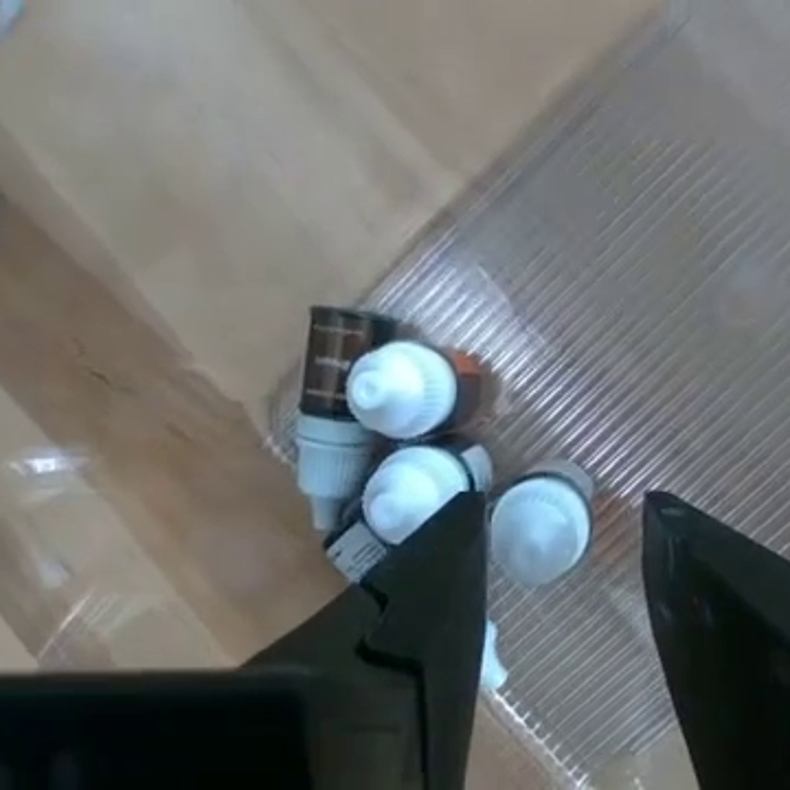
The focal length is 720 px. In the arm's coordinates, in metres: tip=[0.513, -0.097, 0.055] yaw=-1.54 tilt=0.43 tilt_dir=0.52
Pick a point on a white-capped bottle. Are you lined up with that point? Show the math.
White-capped bottle: at (543, 514)
Where the gripper would land: (588, 495)
Gap right in the picture ~ -0.008 m
Gap up in the picture ~ -0.003 m
Picture right, in the arm's axes = (cos(yaw), sin(yaw)) = (cos(-1.54), sin(-1.54)) = (0.031, -1.000)
Picture up, in the arm's axes = (-sin(yaw), cos(yaw)) = (1.000, 0.031)
Move = gap right * picture right + gap up * picture up = -0.008 * (0.031, -1.000) + (-0.003) * (1.000, 0.031) = (-0.003, 0.008) m
New position = tip + move = (0.513, -0.097) + (-0.003, 0.008) = (0.510, -0.089) m
Distance to move = sqrt((-0.003)**2 + 0.008**2) = 0.009 m
Lined up (within 0.02 m)? 0.009 < 0.02, so yes
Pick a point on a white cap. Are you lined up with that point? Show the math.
White cap: at (400, 385)
Where the gripper would land: (588, 495)
Gap right in the picture ~ -0.032 m
Gap up in the picture ~ 0.021 m
Picture right, in the arm's axes = (cos(yaw), sin(yaw)) = (cos(-1.54), sin(-1.54)) = (0.031, -1.000)
Picture up, in the arm's axes = (-sin(yaw), cos(yaw)) = (1.000, 0.031)
Move = gap right * picture right + gap up * picture up = -0.032 * (0.031, -1.000) + 0.021 * (1.000, 0.031) = (0.020, 0.033) m
New position = tip + move = (0.513, -0.097) + (0.020, 0.033) = (0.533, -0.064) m
Distance to move = sqrt(0.020**2 + 0.033**2) = 0.039 m
Lined up (within 0.02 m)? 0.039 >= 0.02, so no
